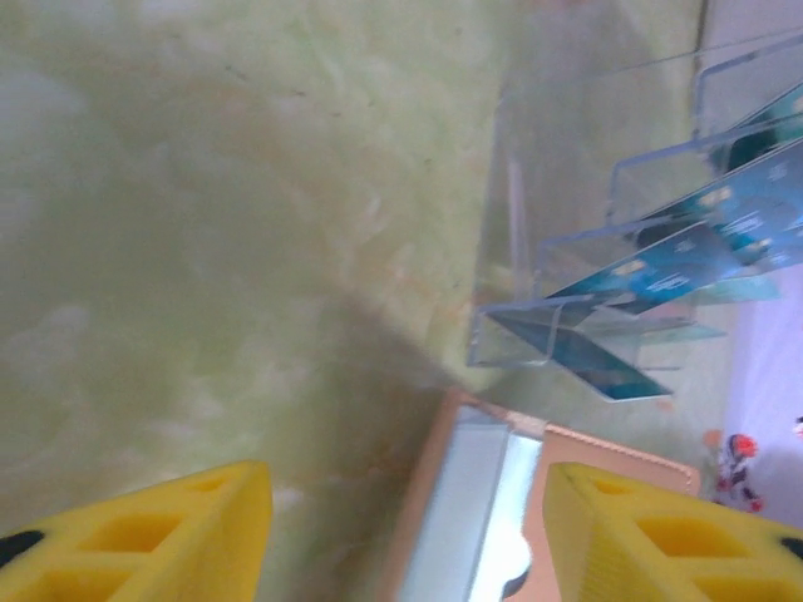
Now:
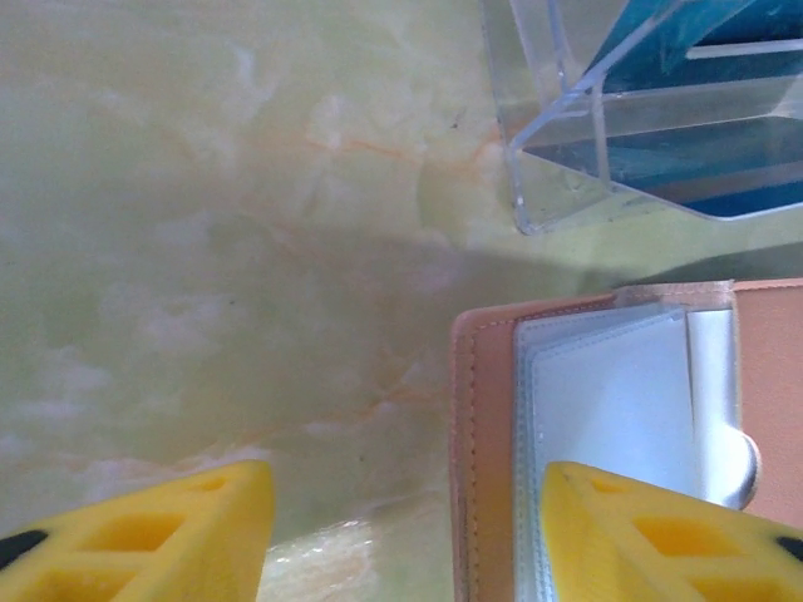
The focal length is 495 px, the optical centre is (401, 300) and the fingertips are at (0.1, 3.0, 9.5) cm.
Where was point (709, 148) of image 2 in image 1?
[591, 354]
